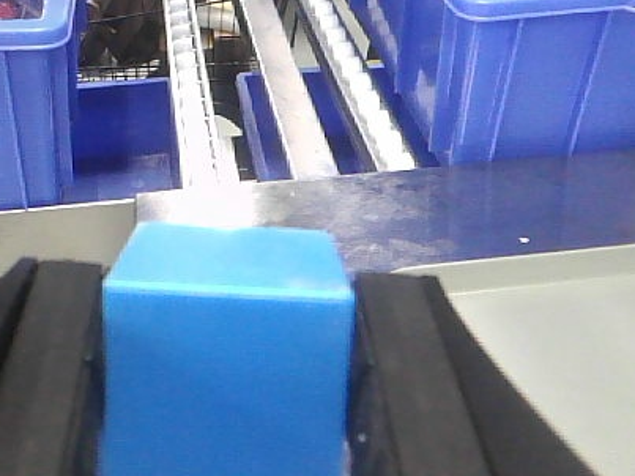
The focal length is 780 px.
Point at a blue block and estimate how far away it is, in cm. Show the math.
Pixel: (229, 323)
Edges: (107, 367), (345, 376)
Size in pixels = sqrt((345 - 107)**2 + (376 - 367)**2) = 238 px
True size ~ 3.3 cm
Depth = focal length * true size / size in pixels = 780 * 3.3 / 238 = 10.8 cm
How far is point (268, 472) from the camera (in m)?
0.11
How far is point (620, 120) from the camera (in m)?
0.58
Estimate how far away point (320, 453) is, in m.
0.11
